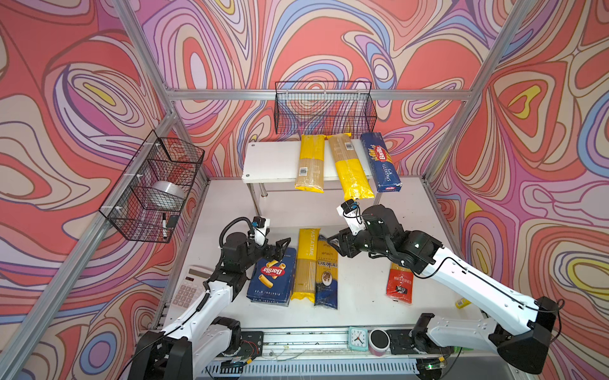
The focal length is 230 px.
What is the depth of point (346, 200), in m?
0.627
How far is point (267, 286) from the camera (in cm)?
81.1
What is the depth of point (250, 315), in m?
0.827
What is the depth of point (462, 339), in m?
0.545
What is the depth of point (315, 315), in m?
0.808
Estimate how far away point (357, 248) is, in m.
0.625
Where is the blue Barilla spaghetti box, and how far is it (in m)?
(387, 180), 0.690 m
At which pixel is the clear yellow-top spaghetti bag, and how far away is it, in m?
(311, 178), 0.724 m
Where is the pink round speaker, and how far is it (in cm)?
(379, 340), 70.9 cm
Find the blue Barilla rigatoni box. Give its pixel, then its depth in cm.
(271, 283), 81.2 cm
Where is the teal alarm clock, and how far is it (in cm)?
(357, 336), 74.8 cm
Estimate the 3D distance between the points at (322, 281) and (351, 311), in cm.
14.2
